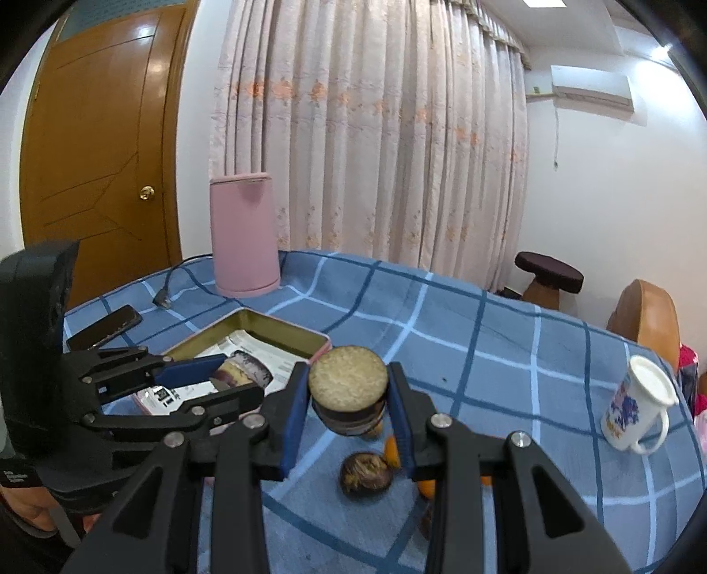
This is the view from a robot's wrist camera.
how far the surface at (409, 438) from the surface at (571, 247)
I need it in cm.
~261.1 centimetres.
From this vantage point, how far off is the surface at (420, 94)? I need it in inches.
~42.7 inches.
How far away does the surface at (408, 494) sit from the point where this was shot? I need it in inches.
~7.0 inches.
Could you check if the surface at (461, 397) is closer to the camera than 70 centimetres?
Yes.
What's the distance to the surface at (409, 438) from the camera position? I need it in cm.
~7.2 centimetres.
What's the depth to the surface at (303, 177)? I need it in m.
~1.085 metres.
